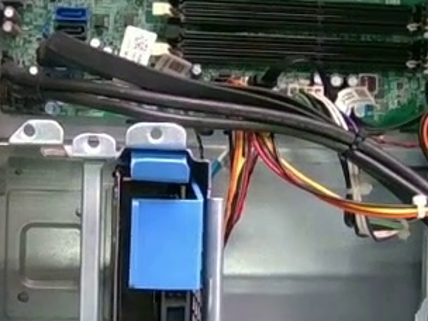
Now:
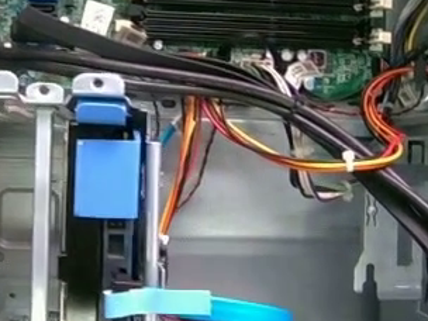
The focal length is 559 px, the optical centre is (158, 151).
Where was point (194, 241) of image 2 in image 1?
[235, 279]
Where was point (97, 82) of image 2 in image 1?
[155, 132]
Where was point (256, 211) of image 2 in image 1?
[300, 247]
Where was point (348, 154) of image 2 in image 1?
[419, 198]
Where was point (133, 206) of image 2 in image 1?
[195, 275]
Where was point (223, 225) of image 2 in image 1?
[263, 262]
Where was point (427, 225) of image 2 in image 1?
out of view
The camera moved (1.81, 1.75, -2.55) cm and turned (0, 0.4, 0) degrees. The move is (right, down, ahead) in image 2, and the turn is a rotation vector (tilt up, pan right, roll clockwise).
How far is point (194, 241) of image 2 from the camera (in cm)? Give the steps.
Match in image 1: (235, 279)
Lens distortion: small
Corrected for the turn = (235, 279) rotated by (0, -0.4, 0) degrees = (231, 279)
Disparity in y = 279 - 241 = 38 px
Pixels from centre = 279 - 151 = 128 px
Depth = (focal length · move down - pixels from centre · move ahead) / disparity = (559 · 1.75 - 128 · (-2.55)) / 38 = (978.25 - (-326.4)) / 38 = 1304.65 / 38 = 34.3 cm
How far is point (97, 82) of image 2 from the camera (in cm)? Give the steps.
Match in image 1: (155, 132)
Lens distortion: small
Corrected for the turn = (155, 132) rotated by (0, -0.4, 0) degrees = (151, 132)
Disparity in x = 151 - 97 = 54 px
Pixels from centre = 151 - 158 = -7 px
Depth = (focal length · move right - pixels from centre · move ahead) / disparity = (559 · 1.81 - (-7) · (-2.55)) / 54 = (1011.79 - 17.85) / 54 = 993.94 / 54 = 18.4 cm
